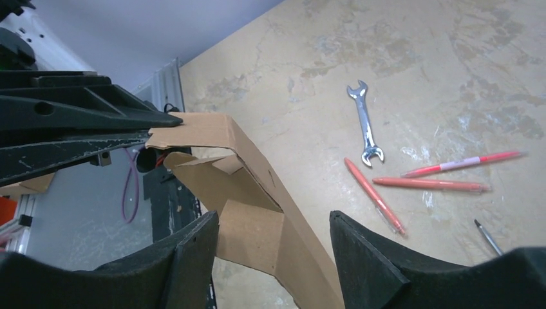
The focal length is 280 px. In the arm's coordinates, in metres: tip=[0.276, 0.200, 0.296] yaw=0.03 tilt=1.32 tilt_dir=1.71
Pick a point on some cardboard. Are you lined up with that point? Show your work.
Cardboard: at (268, 241)
Spot straight below the gripper: (301, 226)
Offset right in the image ≈ -0.013 m
Offset up in the image ≈ -0.013 m
Image right, in the arm's axes = (cos(yaw), sin(yaw)) = (cos(0.03), sin(0.03)) = (1.000, 0.030)
Image up, in the arm's axes = (-sin(yaw), cos(yaw)) = (-0.030, 1.000)
Move = offset right × image right + offset up × image up = -0.013 × (1.000, 0.030) + (-0.013) × (-0.030, 1.000) = (-0.013, -0.013) m
Target = tip + move = (0.276, 0.200) + (-0.013, -0.013) = (0.263, 0.187) m
Length of the move = √((-0.013)² + (-0.013)²) = 0.018 m
Lined up (within 0.02 m)? 0.018 < 0.02, so yes
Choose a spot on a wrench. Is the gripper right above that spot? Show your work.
Wrench: at (357, 93)
Spot straight below the gripper: (301, 226)
Offset right in the image ≈ 0.040 m
Offset up in the image ≈ 0.290 m
Image right, in the arm's axes = (cos(yaw), sin(yaw)) = (cos(0.03), sin(0.03)) = (1.000, 0.030)
Image up, in the arm's axes = (-sin(yaw), cos(yaw)) = (-0.030, 1.000)
Move = offset right × image right + offset up × image up = 0.040 × (1.000, 0.030) + 0.290 × (-0.030, 1.000) = (0.031, 0.291) m
Target = tip + move = (0.276, 0.200) + (0.031, 0.291) = (0.307, 0.491) m
Length of the move = √(0.031² + 0.291²) = 0.293 m
Lined up (within 0.02 m)? 0.293 ≥ 0.02, so no
